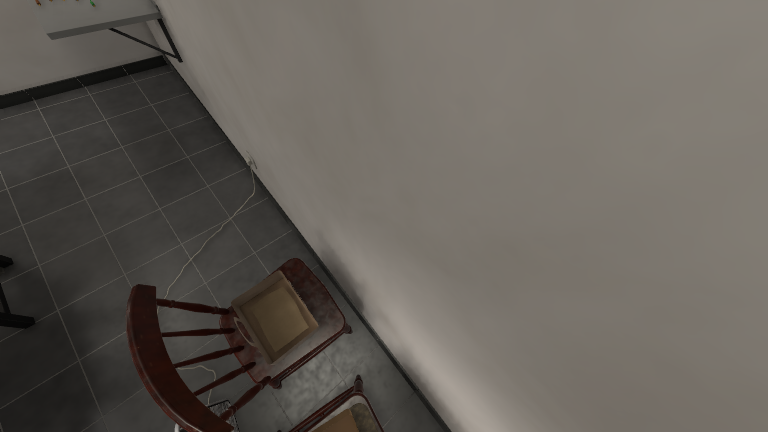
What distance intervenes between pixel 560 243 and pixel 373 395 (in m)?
1.459

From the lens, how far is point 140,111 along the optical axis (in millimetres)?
2012

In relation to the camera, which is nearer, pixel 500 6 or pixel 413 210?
pixel 500 6

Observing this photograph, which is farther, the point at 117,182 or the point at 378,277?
the point at 117,182

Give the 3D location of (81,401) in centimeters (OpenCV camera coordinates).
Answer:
(-135.7, 83.2, 123.6)

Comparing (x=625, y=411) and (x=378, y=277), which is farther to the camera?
(x=378, y=277)

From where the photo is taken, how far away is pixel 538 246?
0.330 metres

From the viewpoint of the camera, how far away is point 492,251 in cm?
39.9

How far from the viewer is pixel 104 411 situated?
1.233 metres

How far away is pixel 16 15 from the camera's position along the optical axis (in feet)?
5.289

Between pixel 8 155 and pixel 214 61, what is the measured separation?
1.798 m

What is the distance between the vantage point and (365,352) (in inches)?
59.59

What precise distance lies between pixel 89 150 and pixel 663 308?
2.731m

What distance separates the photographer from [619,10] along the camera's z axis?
17.9 centimetres

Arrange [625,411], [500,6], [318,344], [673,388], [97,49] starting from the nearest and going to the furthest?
1. [500,6]
2. [673,388]
3. [625,411]
4. [318,344]
5. [97,49]

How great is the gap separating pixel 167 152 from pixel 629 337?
2.435 metres

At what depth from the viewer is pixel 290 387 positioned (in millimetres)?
1385

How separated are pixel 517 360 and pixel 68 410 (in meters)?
1.881

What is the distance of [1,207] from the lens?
5.110ft

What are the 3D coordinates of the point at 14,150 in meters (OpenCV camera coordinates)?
(-2.312, -0.410, 1.724)

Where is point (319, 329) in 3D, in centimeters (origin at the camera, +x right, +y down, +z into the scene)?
(-26.6, 46.8, 113.6)

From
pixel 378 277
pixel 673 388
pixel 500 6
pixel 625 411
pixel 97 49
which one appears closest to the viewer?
pixel 500 6

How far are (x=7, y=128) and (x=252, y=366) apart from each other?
2.383 meters
